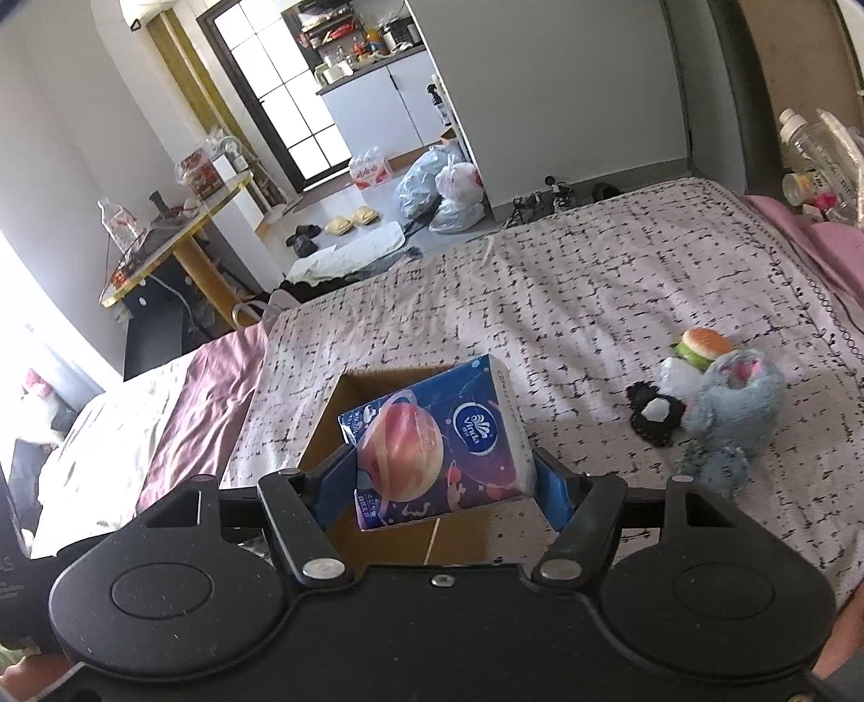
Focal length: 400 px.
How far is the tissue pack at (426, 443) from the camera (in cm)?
12.6
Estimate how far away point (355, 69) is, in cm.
202.5
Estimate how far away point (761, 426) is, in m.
0.237
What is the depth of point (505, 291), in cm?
53.6
